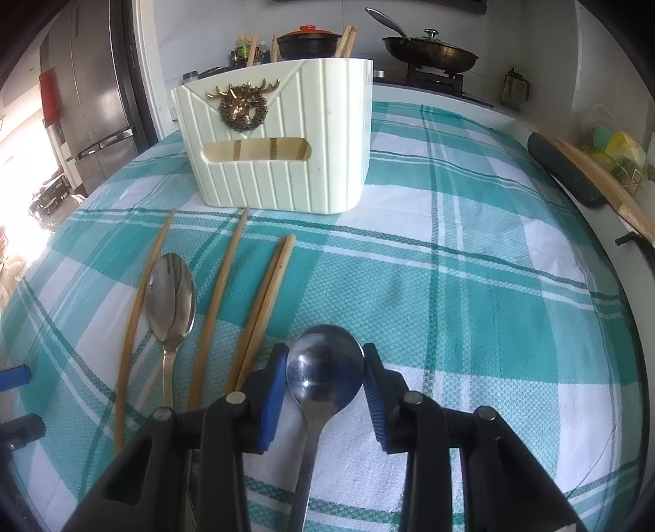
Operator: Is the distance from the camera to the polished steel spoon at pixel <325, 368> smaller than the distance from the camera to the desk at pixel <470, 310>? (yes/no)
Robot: yes
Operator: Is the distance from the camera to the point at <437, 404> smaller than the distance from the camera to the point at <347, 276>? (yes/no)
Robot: yes
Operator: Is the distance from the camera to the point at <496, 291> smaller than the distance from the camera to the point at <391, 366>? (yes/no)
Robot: no
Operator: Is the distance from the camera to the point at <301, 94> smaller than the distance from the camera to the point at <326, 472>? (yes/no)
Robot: no
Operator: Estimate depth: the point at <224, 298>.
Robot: 5.9 inches
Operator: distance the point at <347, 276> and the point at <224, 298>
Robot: 3.1 inches
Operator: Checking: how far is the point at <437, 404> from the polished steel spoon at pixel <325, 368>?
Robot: 2.1 inches
